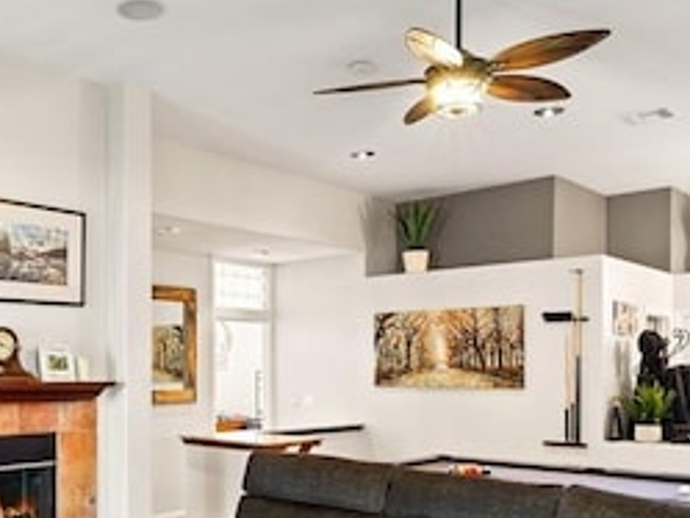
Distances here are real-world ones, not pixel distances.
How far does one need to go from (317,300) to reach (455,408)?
70.8 inches

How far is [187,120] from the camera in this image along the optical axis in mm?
5805

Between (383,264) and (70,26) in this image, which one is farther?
(383,264)

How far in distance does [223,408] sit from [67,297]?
4142 mm

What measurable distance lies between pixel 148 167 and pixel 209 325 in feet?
9.29

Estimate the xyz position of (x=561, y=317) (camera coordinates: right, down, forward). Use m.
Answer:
(1.67, 0.52, 7.25)

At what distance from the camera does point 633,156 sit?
24.3ft

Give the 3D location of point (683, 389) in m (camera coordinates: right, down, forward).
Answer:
(2.55, 1.07, 7.16)

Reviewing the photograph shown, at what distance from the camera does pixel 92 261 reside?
4846mm

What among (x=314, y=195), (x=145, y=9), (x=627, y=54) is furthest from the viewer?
(x=314, y=195)

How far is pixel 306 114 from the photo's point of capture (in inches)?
229

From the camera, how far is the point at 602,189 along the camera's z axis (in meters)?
8.64

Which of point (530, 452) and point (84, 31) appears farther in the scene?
point (530, 452)

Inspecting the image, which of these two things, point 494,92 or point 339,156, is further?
point 339,156

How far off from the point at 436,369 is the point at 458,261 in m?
1.12

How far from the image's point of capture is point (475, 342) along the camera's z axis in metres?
7.68

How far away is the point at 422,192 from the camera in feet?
27.6

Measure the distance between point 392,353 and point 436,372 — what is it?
1.57 ft

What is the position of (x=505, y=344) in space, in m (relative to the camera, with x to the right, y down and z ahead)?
(1.31, 0.77, 7.52)

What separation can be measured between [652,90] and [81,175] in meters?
3.51

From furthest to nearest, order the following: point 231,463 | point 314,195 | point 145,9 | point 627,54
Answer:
point 314,195
point 231,463
point 627,54
point 145,9

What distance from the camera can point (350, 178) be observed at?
7747 millimetres

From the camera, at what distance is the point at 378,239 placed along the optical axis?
8.60 m
